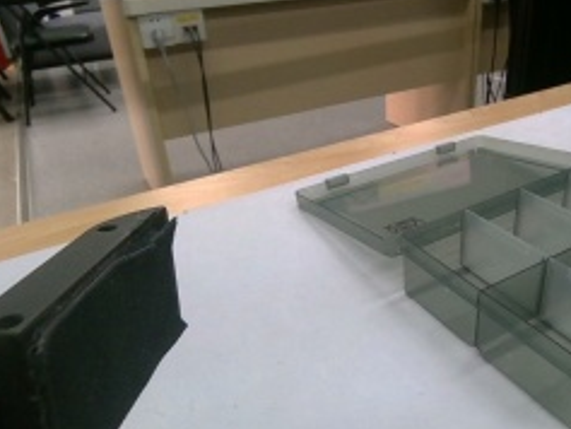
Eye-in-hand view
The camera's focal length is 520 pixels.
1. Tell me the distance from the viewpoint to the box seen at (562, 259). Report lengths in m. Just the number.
0.260
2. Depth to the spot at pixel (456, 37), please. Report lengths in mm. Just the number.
1828
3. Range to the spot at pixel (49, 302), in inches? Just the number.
2.7
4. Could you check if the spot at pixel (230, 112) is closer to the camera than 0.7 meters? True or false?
false
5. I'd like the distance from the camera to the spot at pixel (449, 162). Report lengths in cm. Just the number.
47.9
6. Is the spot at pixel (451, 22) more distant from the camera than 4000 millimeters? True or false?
false
